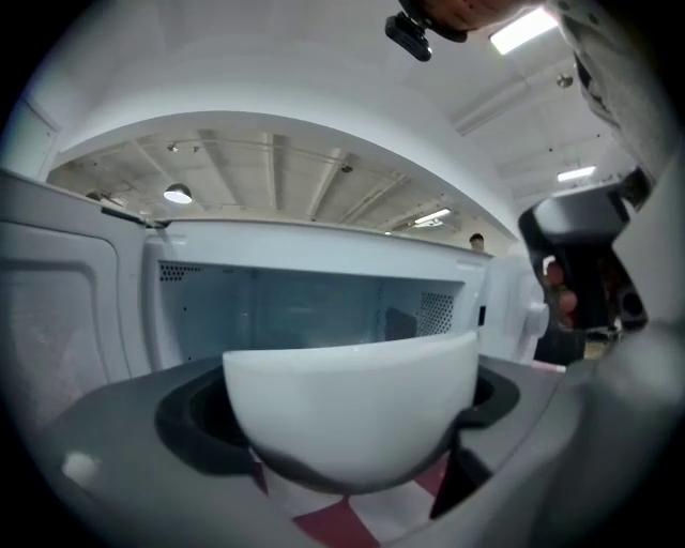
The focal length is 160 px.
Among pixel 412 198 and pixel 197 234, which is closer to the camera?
pixel 197 234

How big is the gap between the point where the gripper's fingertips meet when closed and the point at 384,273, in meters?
0.057

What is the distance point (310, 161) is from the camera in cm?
341.9

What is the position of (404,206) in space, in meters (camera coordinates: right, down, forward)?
(1.895, -2.177, 4.827)

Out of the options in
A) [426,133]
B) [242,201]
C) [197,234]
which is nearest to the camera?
[197,234]

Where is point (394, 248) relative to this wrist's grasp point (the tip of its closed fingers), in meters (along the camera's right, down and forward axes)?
(0.027, -0.071, 0.003)

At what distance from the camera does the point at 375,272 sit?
0.111m

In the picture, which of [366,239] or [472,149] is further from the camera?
[472,149]

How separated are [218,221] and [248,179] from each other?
214.69 inches

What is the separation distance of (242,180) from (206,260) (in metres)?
5.572

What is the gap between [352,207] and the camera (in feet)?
18.004

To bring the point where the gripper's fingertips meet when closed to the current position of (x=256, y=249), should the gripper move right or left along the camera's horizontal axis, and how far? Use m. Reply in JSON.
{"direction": "left", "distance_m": 0.066}

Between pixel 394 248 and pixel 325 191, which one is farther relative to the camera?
pixel 325 191

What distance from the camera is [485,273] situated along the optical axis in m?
0.130

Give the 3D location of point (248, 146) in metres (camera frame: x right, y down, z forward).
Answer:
(-2.133, -2.823, 2.709)

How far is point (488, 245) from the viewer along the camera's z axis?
3.963m

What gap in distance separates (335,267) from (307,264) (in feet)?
0.060

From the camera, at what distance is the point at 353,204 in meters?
5.308

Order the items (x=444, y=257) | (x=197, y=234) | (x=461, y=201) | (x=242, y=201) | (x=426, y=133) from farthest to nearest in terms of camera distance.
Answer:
(x=242, y=201) > (x=461, y=201) > (x=426, y=133) > (x=444, y=257) > (x=197, y=234)

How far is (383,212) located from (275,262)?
5.859m

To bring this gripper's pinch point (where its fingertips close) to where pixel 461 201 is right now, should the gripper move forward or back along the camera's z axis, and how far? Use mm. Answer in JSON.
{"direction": "forward", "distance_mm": 1757}

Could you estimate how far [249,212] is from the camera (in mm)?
5326

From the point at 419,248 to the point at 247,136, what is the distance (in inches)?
159.73

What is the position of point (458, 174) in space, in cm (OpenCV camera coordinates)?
(148.2, -129.0, 166.5)

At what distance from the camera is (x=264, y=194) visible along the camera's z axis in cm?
483.2

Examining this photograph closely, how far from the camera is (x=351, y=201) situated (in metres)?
5.117
